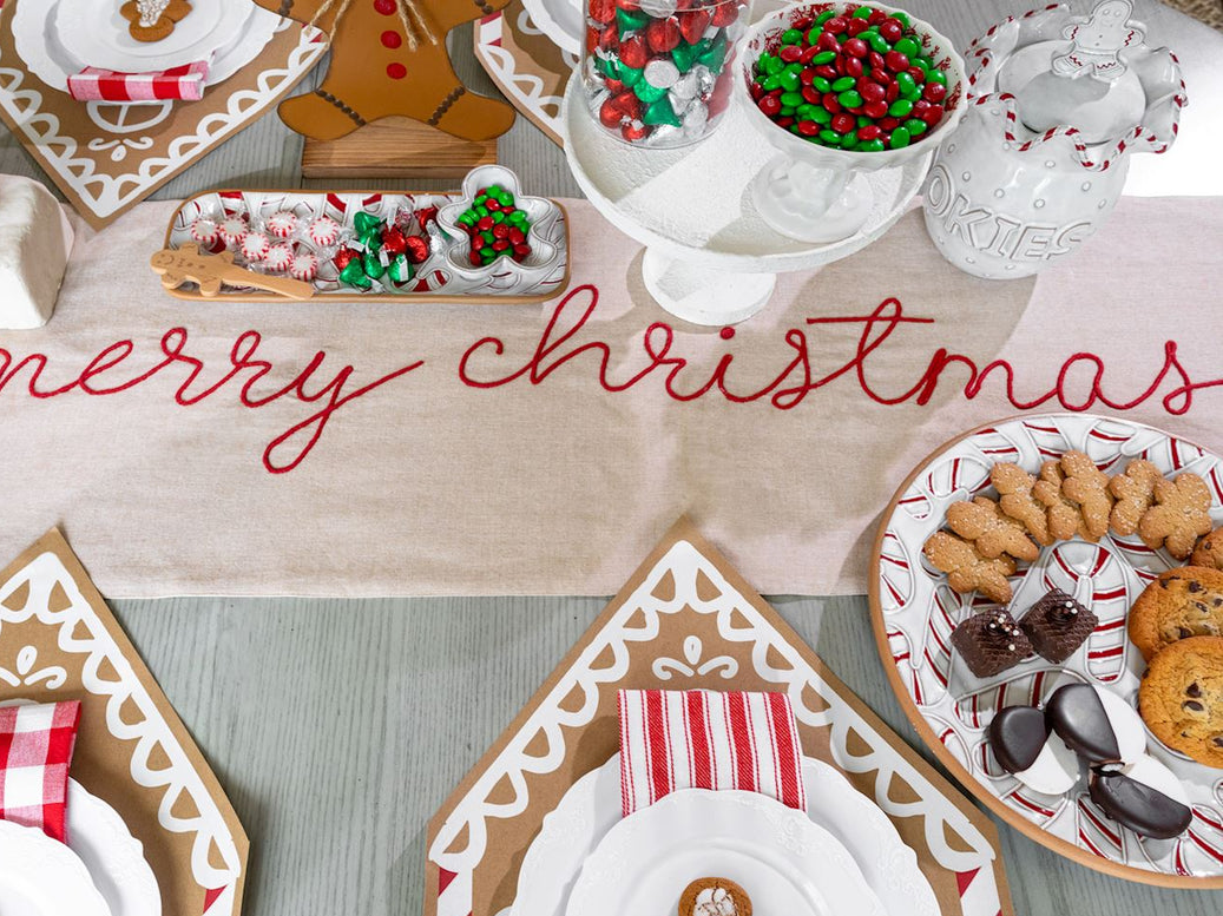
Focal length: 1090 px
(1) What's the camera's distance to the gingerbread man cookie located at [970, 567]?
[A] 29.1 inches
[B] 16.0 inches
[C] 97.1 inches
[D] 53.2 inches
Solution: A
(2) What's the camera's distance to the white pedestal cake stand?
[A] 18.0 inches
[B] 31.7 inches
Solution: B
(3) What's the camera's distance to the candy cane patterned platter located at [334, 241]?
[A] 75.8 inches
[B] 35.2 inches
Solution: B
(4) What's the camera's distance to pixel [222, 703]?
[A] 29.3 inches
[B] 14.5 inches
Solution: A
